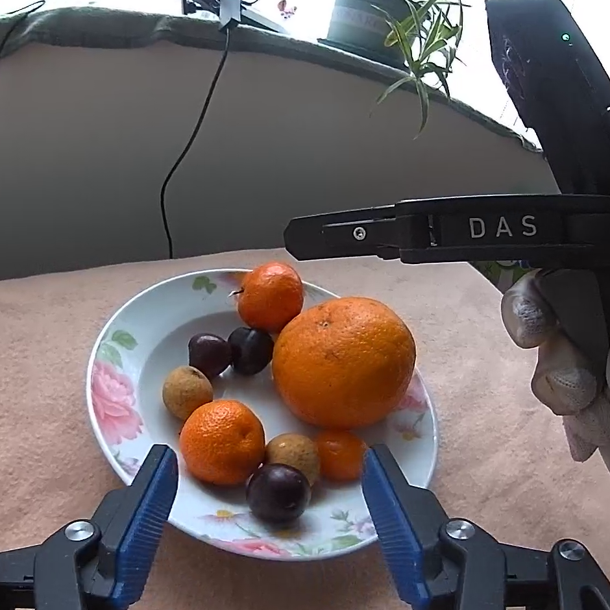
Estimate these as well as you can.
Prompt: At a constant speed, which of the orange at (x=344, y=359) or the potted plant would the camera reach later if heading straight for it?
A) the orange
B) the potted plant
Response: B

Prompt: To push the potted plant off the nearer of the photo's left and right edges, which side of it do I poke, left or right?
A) right
B) left
Response: B

Prompt: Of the potted plant and the orange at (x=344, y=359), is the potted plant the one that isn't nearer the camera?
A) yes
B) no
Response: A

